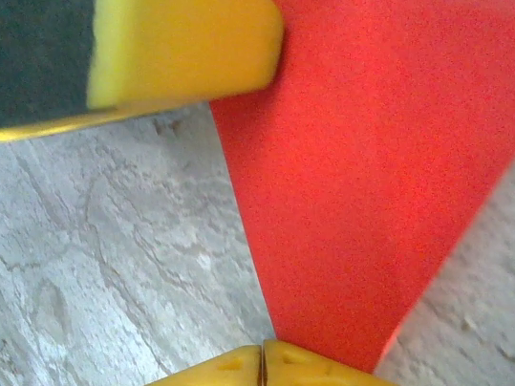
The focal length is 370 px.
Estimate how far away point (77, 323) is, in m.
0.15
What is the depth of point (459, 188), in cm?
6.4
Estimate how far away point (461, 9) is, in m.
0.06
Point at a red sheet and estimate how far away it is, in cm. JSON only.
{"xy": [406, 97], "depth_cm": 6.6}
